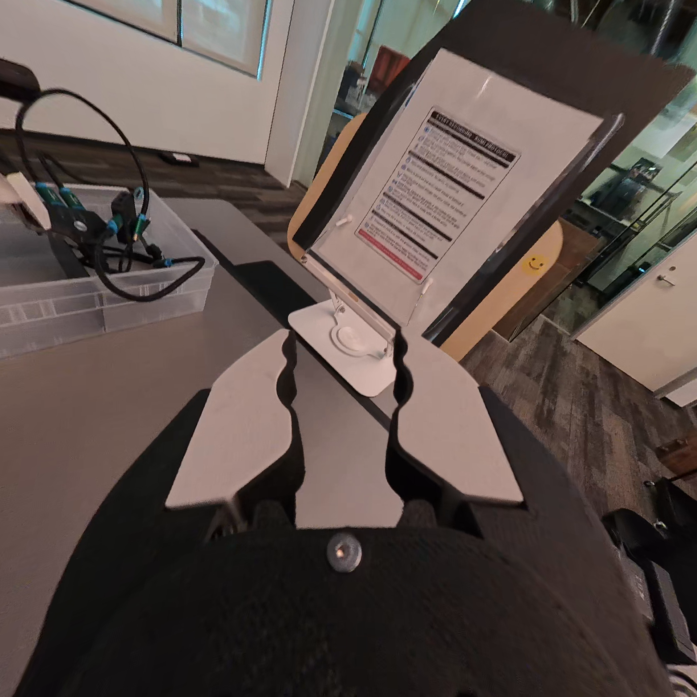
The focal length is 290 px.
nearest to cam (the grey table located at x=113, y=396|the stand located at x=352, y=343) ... grey table
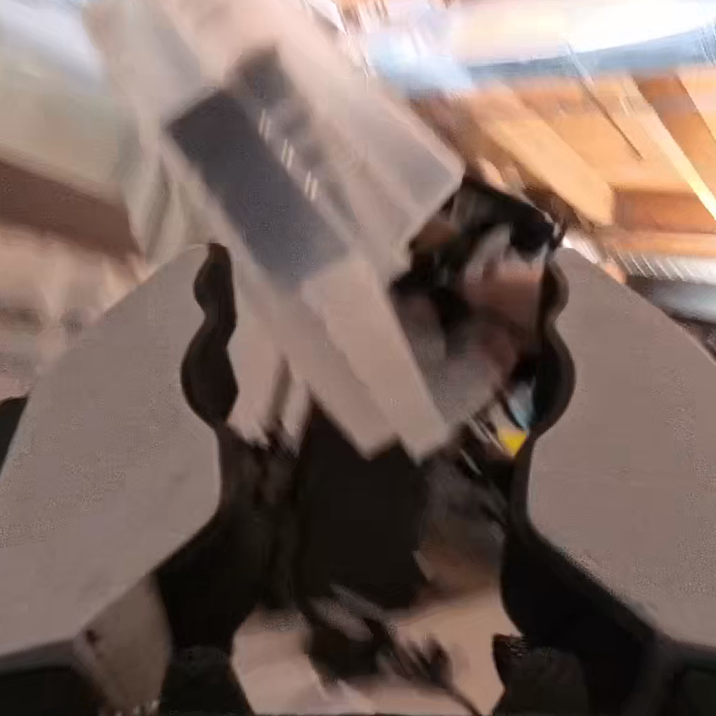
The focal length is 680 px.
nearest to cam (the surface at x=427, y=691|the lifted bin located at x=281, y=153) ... lifted bin located at x=281, y=153
